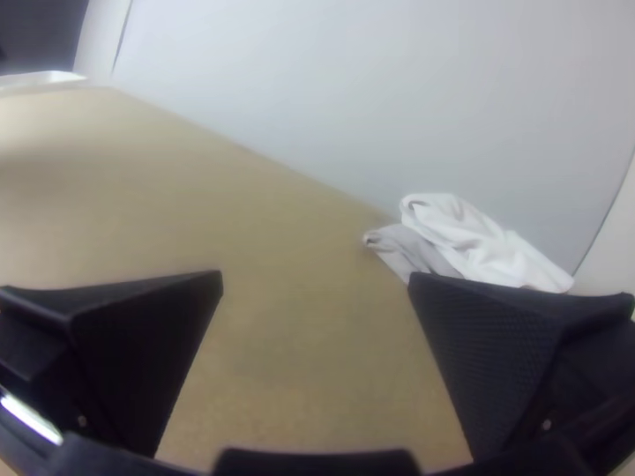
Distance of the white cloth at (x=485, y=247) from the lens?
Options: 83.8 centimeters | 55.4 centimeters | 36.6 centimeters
36.6 centimeters
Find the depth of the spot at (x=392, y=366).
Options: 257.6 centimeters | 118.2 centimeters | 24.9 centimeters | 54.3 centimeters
24.9 centimeters
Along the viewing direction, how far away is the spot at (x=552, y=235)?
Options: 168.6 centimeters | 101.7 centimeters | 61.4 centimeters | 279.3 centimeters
61.4 centimeters
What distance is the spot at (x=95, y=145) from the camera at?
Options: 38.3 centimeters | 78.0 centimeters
38.3 centimeters
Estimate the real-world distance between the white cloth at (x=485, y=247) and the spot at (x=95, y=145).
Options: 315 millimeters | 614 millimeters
614 millimeters
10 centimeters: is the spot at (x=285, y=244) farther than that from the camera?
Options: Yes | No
Yes
